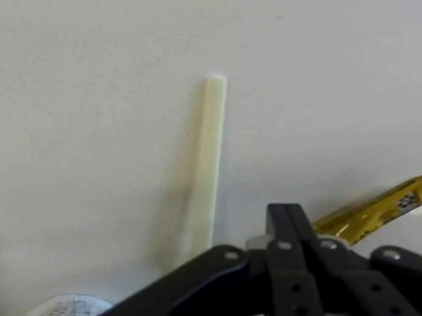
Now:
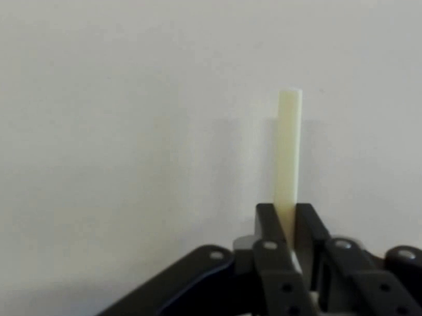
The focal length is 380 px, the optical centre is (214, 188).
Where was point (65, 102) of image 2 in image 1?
[19, 79]
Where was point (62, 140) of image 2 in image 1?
[27, 114]
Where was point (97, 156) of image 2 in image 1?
[63, 124]
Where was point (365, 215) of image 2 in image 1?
[344, 141]
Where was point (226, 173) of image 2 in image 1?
[191, 121]
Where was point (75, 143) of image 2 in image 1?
[40, 116]
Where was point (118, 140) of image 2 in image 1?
[79, 106]
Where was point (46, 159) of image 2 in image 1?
[18, 134]
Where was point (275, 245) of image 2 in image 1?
on the gripper
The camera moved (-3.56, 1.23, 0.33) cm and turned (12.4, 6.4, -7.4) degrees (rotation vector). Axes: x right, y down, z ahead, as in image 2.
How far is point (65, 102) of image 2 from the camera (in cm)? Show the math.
Match in image 1: (19, 79)
Lens distortion: small
With the camera's turn undone = (19, 79) rotated by (-12.4, -6.4, 7.4) degrees = (-16, 133)
Parallax in x = -16 - 65 = -81 px
Pixels from centre = -16 - 214 = -230 px
Depth = (focal length * move right - pixels from centre * move ahead) / parallax = (380 * (-3.56) - (-230) * 0.33) / (-81) = (-1352.8 - (-75.9)) / (-81) = -1276.9 / (-81) = 15.8 cm
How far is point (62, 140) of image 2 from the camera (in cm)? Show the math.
Match in image 1: (27, 114)
Lens distortion: small
With the camera's turn undone = (27, 114) rotated by (-12.4, -6.4, 7.4) degrees = (-17, 168)
Parallax in x = -17 - 62 = -79 px
Pixels from centre = -17 - 214 = -231 px
Depth = (focal length * move right - pixels from centre * move ahead) / parallax = (380 * (-3.56) - (-231) * 0.33) / (-79) = (-1352.8 - (-76.23)) / (-79) = -1276.57 / (-79) = 16.2 cm
